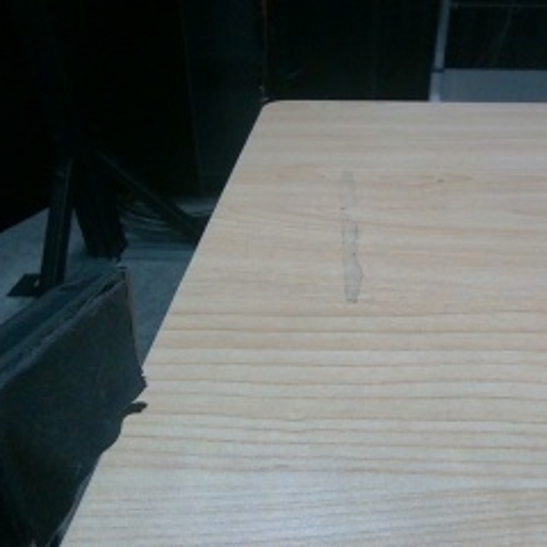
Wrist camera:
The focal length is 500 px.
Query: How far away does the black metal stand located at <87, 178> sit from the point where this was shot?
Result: 123.6cm
